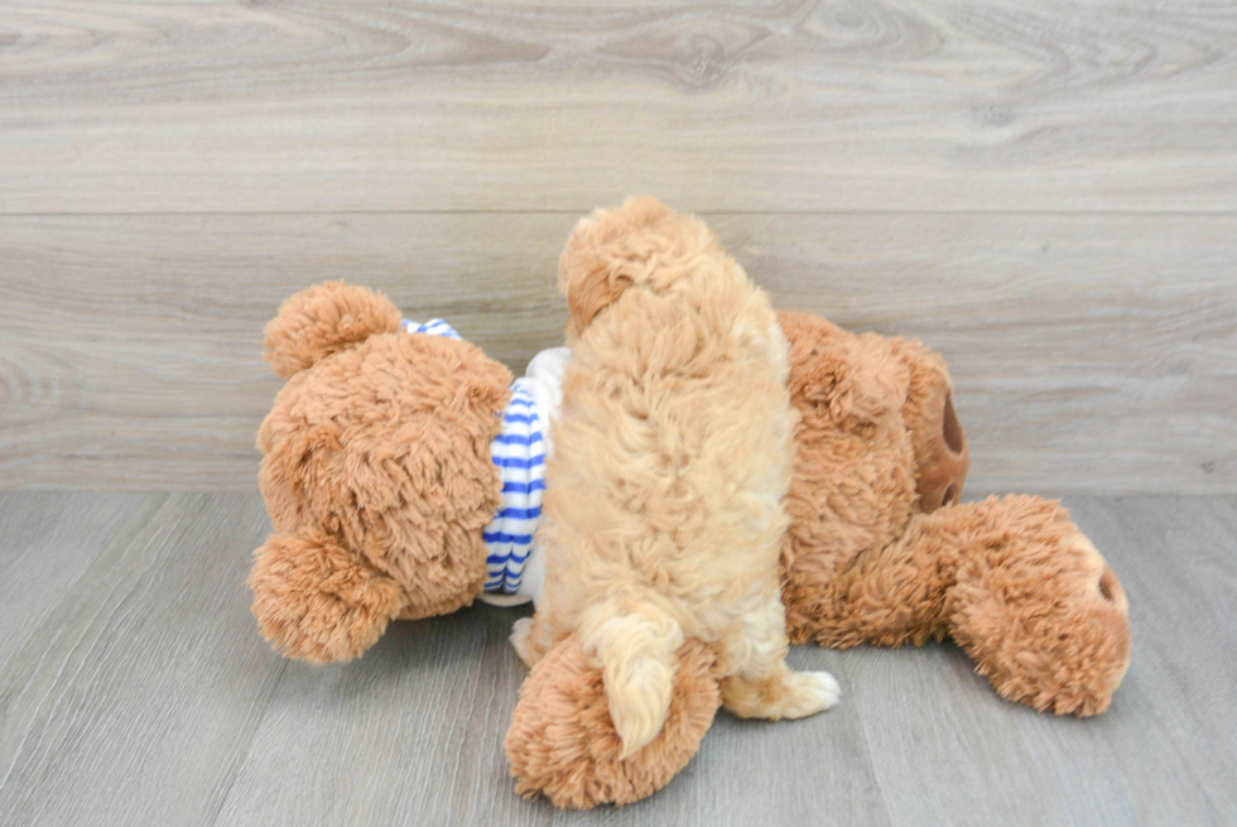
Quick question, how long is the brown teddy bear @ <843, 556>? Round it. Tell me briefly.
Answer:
Around 44 cm, longest side.
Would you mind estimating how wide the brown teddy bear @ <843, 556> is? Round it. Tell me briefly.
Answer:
Around 26 cm across.
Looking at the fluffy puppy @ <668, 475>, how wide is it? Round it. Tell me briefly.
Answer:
About 12 cm, judging by the image.
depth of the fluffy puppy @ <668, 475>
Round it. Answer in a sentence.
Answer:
Its depth is about 55 cm.
